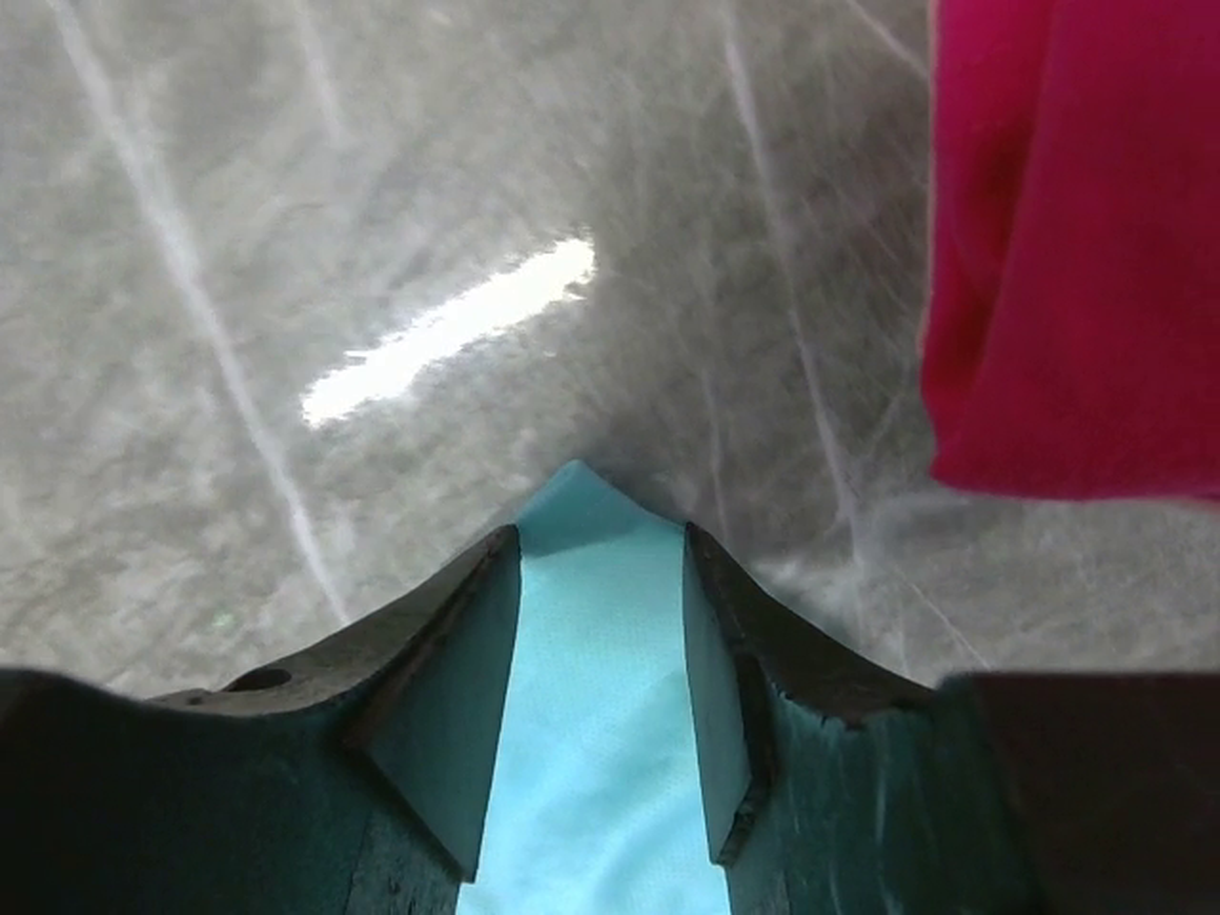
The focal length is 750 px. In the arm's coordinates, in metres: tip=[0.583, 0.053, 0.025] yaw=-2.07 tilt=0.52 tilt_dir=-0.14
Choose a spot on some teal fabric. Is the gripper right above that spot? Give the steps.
Teal fabric: pixel (595, 814)
Where the gripper would land: (602, 537)
Gap right in the image ~ -0.003 m
Gap up in the image ~ -0.078 m
Image right, in the arm's axes = (cos(yaw), sin(yaw)) = (cos(-2.07), sin(-2.07)) = (-0.479, -0.878)
Image up, in the arm's axes = (-sin(yaw), cos(yaw)) = (0.878, -0.479)
Move = gap right * image right + gap up * image up = -0.003 * (-0.479, -0.878) + (-0.078) * (0.878, -0.479) = (-0.067, 0.040) m
Goal = tip + move = (0.583, 0.053) + (-0.067, 0.040) = (0.516, 0.093) m
Distance to move = sqrt((-0.067)**2 + 0.040**2) = 0.078 m
Lined up (within 0.02 m)? 0.078 >= 0.02, so no
